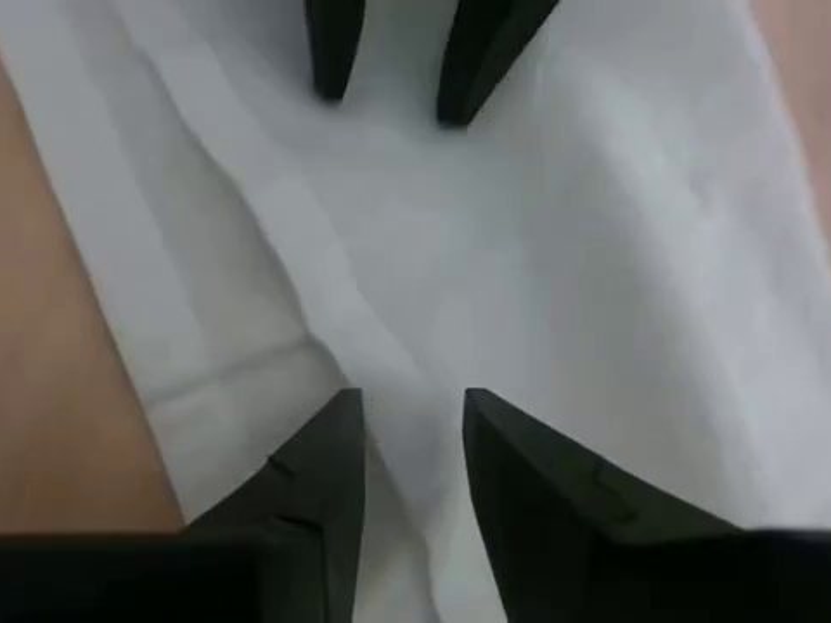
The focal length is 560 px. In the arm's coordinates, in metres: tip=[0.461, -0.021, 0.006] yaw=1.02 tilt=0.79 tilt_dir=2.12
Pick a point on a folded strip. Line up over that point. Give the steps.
Folded strip: pixel (321, 329)
Spot straight below the gripper: (387, 415)
Offset right in the image ≈ -0.016 m
Offset up in the image ≈ 0.017 m
Image right, in the arm's axes = (cos(yaw), sin(yaw)) = (cos(1.02), sin(1.02)) = (0.523, 0.852)
Image up, in the arm's axes = (-sin(yaw), cos(yaw)) = (-0.852, 0.523)
Move = offset right × image right + offset up × image up = -0.016 × (0.523, 0.852) + 0.017 × (-0.852, 0.523) = (-0.023, -0.005) m
New position = tip + move = (0.461, -0.021) + (-0.023, -0.005) = (0.438, -0.026) m
Distance to move = √((-0.023)² + (-0.005)²) = 0.024 m
Lined up already (within 0.02 m)? 0.024 ≥ 0.02, so no
